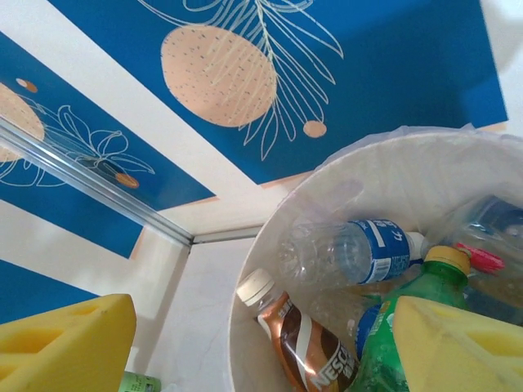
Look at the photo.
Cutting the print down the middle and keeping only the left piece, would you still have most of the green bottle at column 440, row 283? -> no
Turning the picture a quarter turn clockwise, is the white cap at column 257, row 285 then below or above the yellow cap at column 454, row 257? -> above
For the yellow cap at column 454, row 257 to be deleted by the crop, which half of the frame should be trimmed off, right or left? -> right
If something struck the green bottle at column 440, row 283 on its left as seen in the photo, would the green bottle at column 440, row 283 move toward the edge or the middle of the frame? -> the edge
